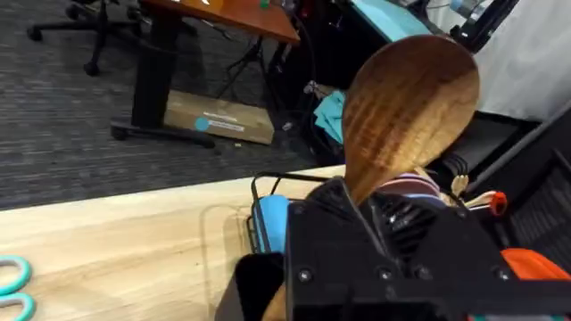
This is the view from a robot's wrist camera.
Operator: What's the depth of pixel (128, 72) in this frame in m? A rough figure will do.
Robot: 2.0
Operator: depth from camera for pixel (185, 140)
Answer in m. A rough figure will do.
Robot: 1.8
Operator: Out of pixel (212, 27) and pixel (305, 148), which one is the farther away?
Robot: pixel (212, 27)
